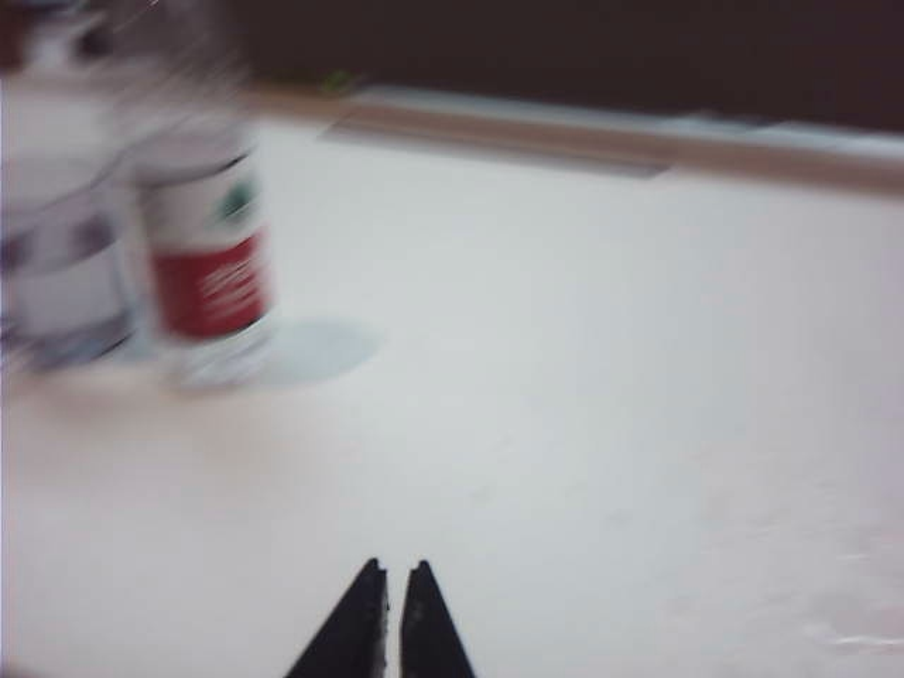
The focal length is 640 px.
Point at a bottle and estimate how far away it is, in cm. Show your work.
Pixel: (180, 120)
Edges: (136, 197), (258, 182)
Size in the image = sqrt((258 - 136)^2 + (197 - 182)^2) = 123 px
Physical size ≈ 5.7 cm
Distance = focal length * physical size / size in the image = 640 * 5.7 / 123 = 29.7 cm
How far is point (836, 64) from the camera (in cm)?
64.8
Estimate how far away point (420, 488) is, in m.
0.315
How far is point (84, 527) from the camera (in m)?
0.296
